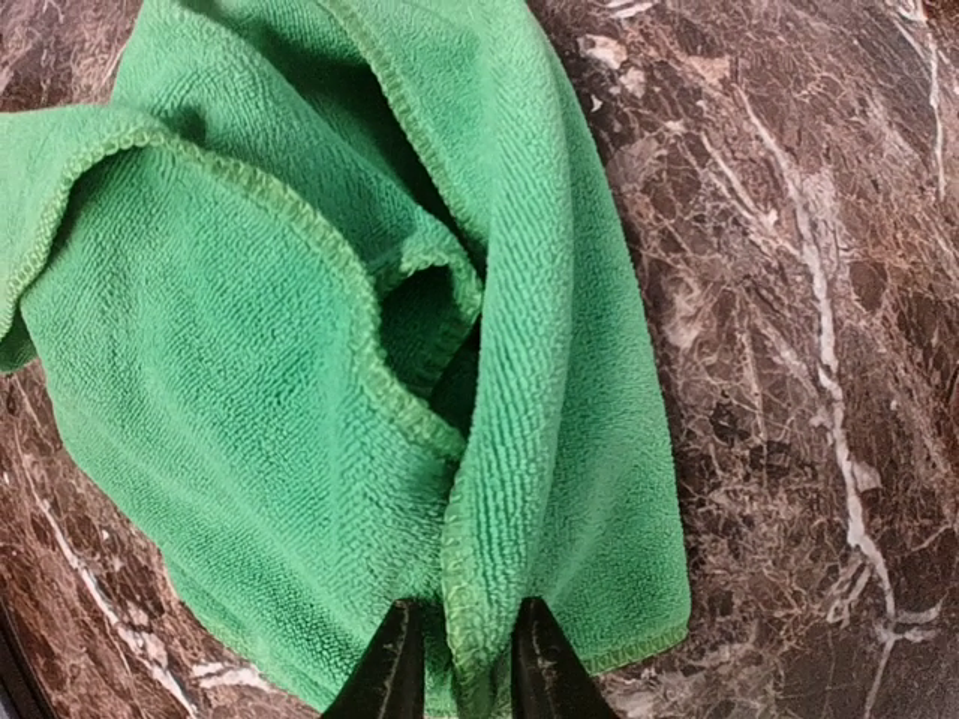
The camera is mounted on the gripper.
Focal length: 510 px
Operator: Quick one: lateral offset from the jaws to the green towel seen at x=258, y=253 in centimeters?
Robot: 4.3 left
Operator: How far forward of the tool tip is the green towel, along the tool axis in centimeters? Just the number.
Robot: 3.5
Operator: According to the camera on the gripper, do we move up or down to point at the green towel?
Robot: up
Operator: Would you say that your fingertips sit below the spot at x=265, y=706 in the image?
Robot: no
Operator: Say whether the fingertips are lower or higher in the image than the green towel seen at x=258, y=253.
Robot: lower
